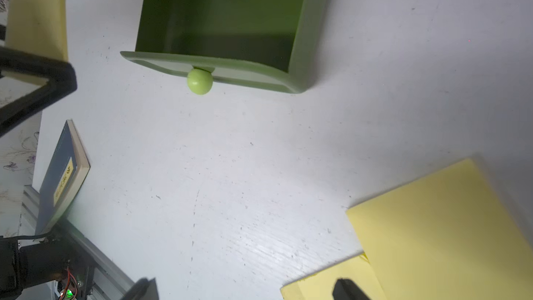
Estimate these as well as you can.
Prompt: Putting the yellow sticky note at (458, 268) into the spot the round light-green knob currently occupies means moving it which way in the image, left or right?
Response: Left.

Prompt: Scanning the photo from the right edge inward, does the round light-green knob show up earlier than the yellow sticky note?
Response: No.

